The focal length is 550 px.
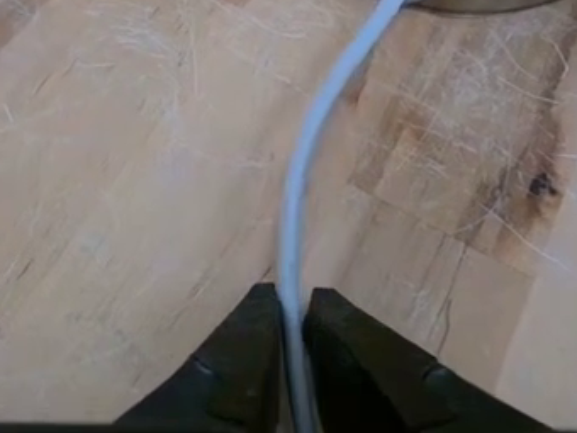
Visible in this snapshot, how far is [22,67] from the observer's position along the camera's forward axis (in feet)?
0.379

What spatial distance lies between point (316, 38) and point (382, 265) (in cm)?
5.6

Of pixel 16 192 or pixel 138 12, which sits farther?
pixel 138 12

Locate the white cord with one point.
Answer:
(292,352)

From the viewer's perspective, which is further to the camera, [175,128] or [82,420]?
[175,128]

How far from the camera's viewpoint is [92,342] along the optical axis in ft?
0.322

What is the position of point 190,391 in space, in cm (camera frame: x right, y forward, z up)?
(-1.2, 6.4, -2.1)

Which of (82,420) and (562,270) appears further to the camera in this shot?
(562,270)

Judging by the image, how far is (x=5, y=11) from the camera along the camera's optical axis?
120mm

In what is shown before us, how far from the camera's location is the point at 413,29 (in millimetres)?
137

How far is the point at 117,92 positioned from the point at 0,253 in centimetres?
4.2

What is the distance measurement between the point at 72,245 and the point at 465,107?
0.092 meters

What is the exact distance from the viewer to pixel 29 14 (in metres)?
0.121

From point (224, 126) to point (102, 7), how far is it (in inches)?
1.66

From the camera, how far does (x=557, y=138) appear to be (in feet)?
0.427

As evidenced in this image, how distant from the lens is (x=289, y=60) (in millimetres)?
128

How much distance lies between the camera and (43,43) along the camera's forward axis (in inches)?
4.66

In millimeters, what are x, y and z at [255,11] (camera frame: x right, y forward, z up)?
(-8, 131, 49)
